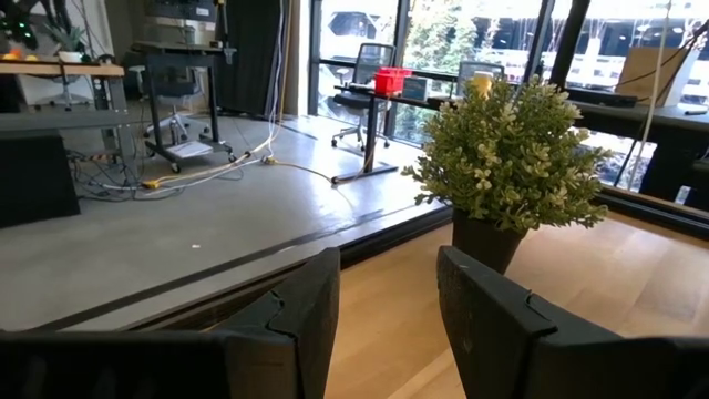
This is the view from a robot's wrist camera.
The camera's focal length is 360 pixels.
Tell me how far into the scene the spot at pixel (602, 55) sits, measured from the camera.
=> Approximately 252 cm.
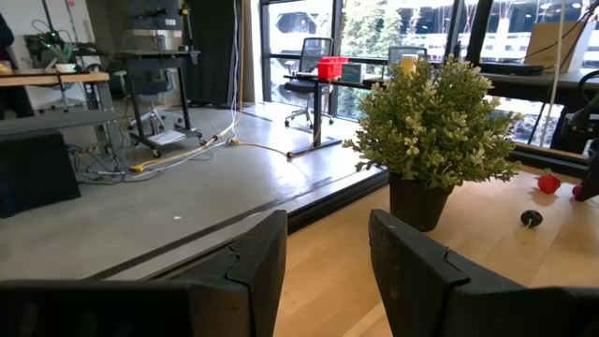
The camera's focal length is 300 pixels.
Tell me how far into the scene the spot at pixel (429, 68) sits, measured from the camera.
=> Approximately 34 cm.
